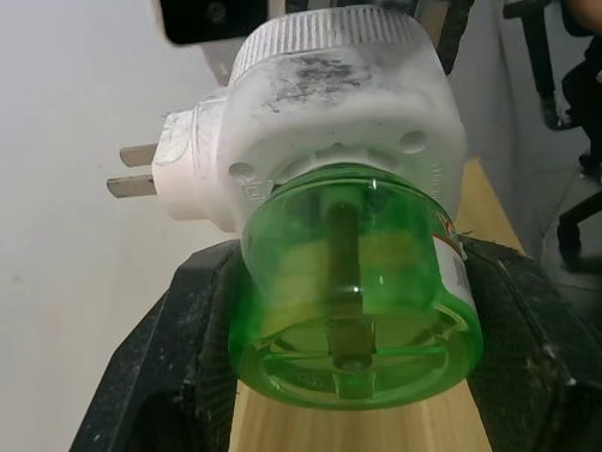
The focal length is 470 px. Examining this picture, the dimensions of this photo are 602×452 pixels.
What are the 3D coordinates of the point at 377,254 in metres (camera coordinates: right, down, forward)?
(0.012, 0.004, 0.072)

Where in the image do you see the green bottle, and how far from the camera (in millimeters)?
(355, 291), 68 millimeters

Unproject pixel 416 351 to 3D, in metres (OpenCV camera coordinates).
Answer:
(0.019, 0.020, 0.075)

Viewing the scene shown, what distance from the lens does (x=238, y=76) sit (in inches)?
3.87

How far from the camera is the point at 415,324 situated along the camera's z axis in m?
0.070

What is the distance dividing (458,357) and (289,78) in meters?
0.058

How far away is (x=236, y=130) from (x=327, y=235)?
29mm

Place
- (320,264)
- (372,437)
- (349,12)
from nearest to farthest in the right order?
(320,264) < (349,12) < (372,437)

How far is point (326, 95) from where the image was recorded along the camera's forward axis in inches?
3.32

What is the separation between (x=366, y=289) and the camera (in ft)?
0.226

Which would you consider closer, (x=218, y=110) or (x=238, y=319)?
(x=238, y=319)

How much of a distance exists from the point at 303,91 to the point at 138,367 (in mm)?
54

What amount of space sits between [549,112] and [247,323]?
1199 mm

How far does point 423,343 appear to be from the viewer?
0.074 meters

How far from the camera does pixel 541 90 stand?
105.1cm

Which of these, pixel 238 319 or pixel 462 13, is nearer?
pixel 238 319

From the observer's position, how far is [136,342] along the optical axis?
0.067m

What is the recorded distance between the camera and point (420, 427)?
0.300 meters
